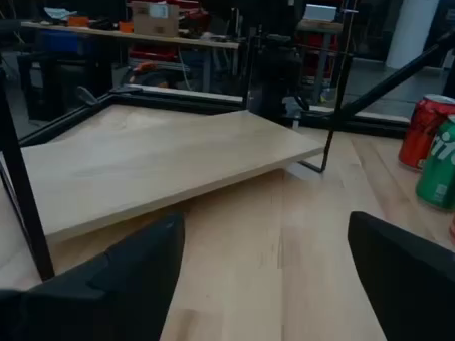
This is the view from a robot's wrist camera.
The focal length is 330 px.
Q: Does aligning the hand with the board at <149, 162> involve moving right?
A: nope
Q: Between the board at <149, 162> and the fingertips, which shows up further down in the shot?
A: the fingertips
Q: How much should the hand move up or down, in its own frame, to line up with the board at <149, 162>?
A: down by 7.3 centimetres
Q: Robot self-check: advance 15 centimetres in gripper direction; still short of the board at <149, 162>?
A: yep
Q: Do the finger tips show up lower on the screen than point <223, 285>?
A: nope
